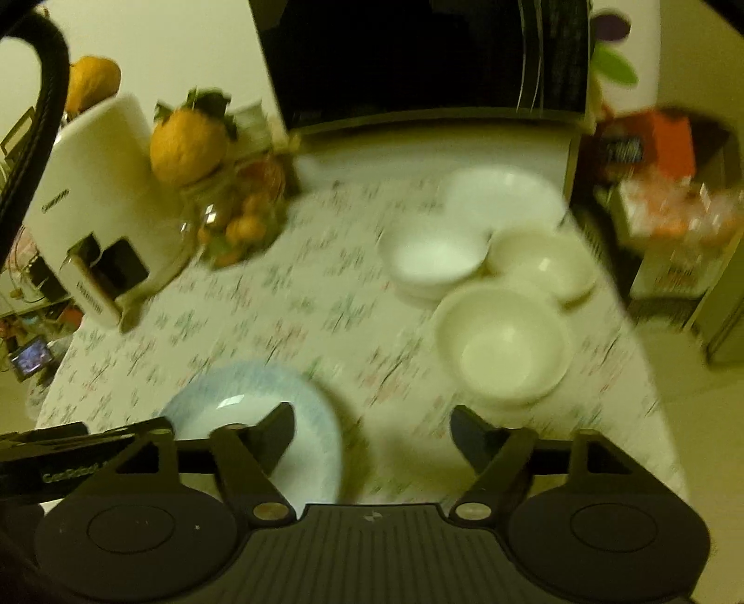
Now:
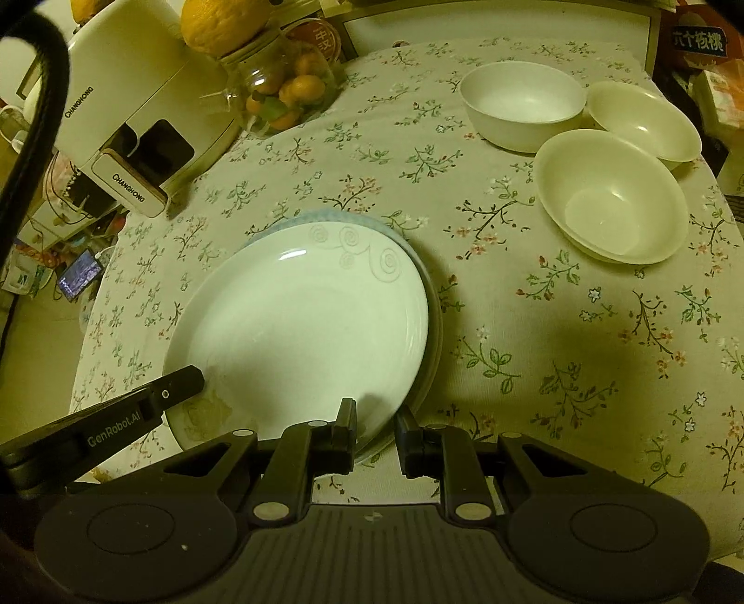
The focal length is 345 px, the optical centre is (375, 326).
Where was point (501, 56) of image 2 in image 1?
[425, 201]
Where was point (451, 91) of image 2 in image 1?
[375, 239]
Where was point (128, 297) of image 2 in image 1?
[80, 399]
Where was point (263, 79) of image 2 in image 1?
[214, 216]
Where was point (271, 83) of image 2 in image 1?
[220, 219]
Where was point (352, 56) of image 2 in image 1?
[295, 192]
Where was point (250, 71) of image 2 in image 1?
[203, 208]
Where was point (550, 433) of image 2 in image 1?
hidden
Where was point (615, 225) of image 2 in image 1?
[506, 364]
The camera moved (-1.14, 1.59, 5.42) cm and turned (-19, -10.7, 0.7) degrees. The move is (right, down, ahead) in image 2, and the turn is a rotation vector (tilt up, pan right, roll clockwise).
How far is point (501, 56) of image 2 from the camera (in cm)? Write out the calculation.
In image 1: (425, 201)
Lens distortion: too large to triangulate
Depth by eye ≈ 31.1 cm
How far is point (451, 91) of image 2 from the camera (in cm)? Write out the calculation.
In image 1: (375, 239)
Lens distortion: too large to triangulate
Depth by eye ≈ 30.6 cm
